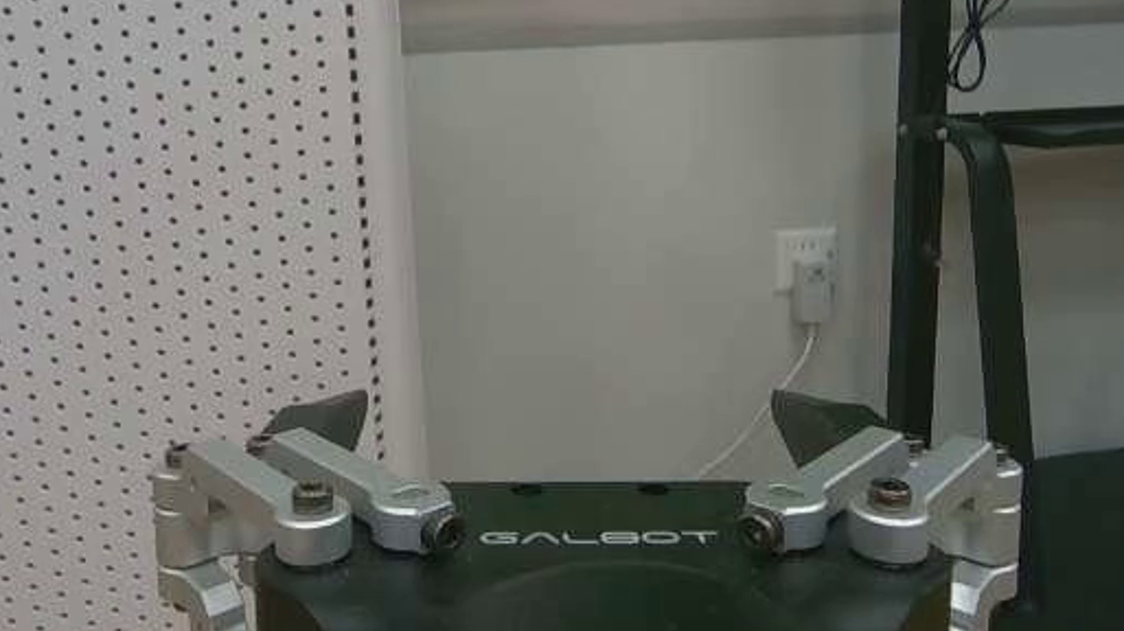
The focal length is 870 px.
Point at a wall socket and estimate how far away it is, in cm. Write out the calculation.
Position in the image: (813, 242)
Edges: (776, 258), (833, 258)
Apparent size = 833 - 776 = 57 px
True size ≈ 7.9 cm
Distance = focal length · true size / apparent size = 870 · 7.9 / 57 = 120.6 cm
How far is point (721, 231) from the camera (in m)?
1.15
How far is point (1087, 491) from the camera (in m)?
1.13
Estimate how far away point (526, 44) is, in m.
1.08
